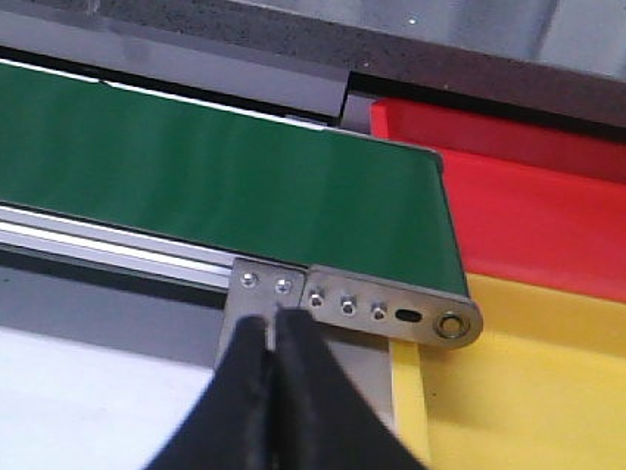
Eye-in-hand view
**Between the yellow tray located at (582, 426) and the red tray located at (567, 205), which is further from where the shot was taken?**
The red tray

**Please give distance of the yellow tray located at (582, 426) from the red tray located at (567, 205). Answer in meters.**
0.254 metres

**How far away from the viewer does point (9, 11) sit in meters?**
0.603 metres

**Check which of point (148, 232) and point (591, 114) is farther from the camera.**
Point (591, 114)

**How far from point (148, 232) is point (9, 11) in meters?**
0.386 metres

